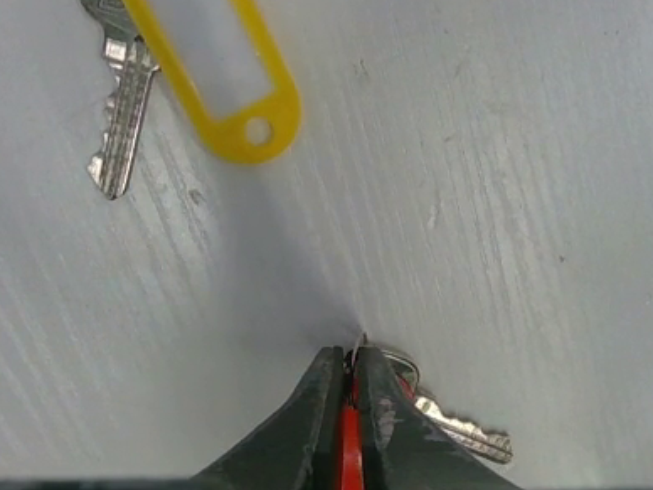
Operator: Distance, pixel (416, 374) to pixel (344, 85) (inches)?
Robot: 2.7 in
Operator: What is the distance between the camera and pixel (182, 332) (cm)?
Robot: 14.9 cm
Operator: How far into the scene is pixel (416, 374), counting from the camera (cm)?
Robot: 15.4 cm
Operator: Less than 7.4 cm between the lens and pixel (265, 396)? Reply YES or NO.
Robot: NO
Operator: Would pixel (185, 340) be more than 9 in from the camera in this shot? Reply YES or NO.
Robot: NO
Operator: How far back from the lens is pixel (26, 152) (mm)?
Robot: 137 mm
